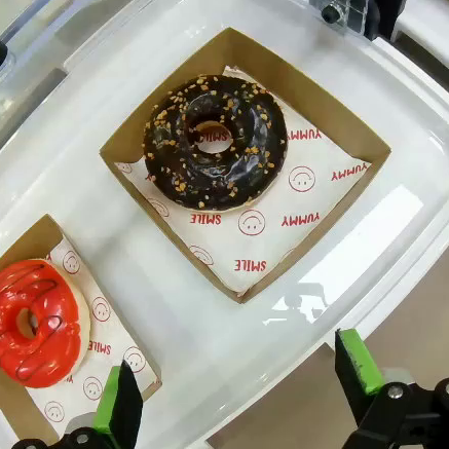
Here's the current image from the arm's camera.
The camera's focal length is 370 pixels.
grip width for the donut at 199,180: 9.1 centimeters
